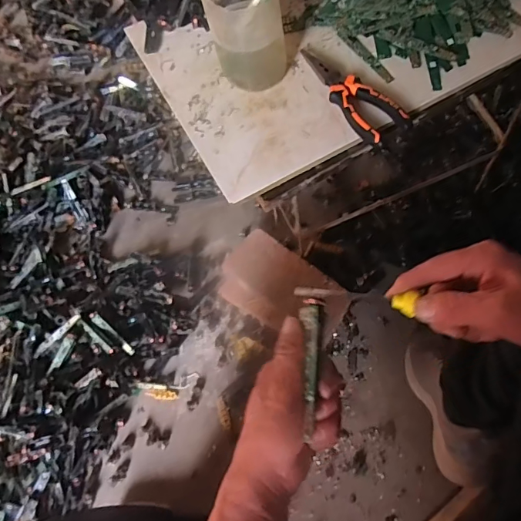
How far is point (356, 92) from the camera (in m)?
0.476
